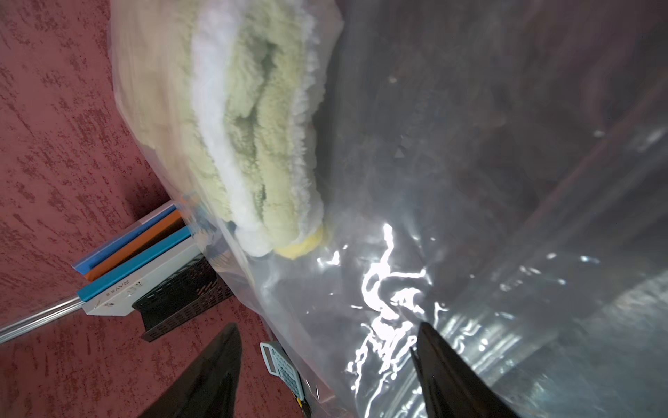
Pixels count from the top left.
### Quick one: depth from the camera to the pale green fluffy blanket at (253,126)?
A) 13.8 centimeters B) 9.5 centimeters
A

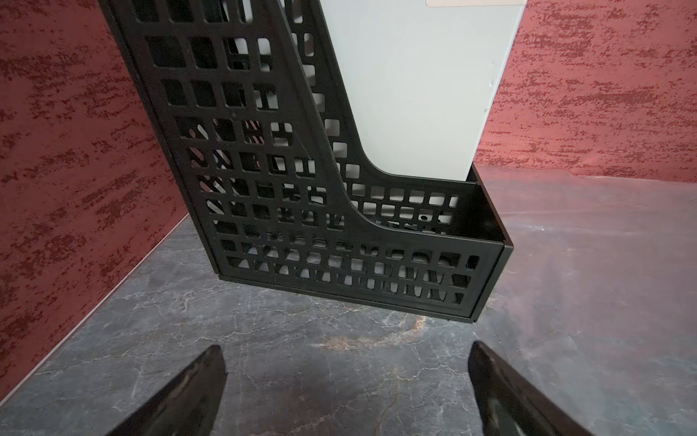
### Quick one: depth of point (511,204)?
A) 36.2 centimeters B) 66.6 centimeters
A

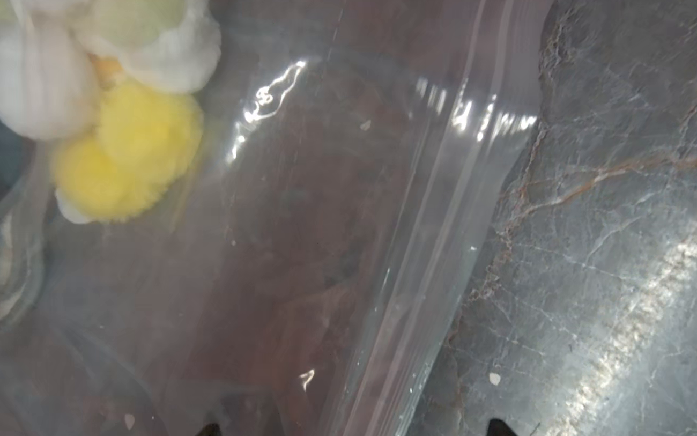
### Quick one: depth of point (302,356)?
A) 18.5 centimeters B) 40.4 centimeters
A

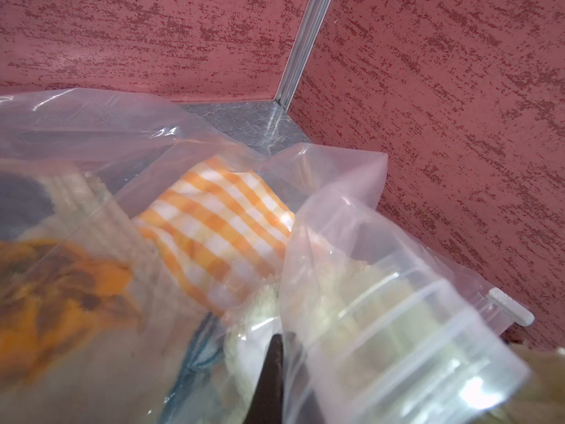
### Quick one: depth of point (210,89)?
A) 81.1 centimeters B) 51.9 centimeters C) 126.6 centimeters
B

